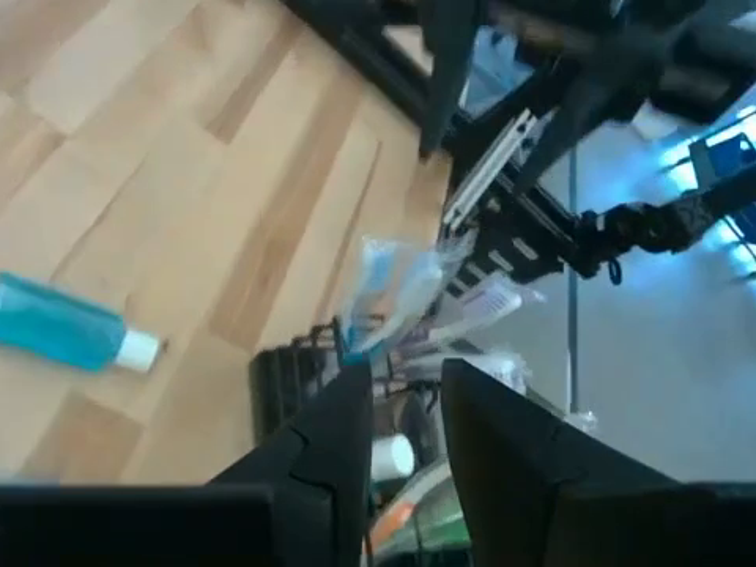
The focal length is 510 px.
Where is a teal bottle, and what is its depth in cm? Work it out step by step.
Location: (32, 317)
Endpoints: (56, 360), (77, 297)
Size in pixels = √((77 - 56)² + (360 - 297)²) = 66 px
Actual size ≈ 3.6 cm
Depth = focal length · actual size / size in pixels = 510 · 3.6 / 66 = 27.8 cm
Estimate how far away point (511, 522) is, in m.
0.070
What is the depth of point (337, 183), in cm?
48.8
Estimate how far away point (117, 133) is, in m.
0.361
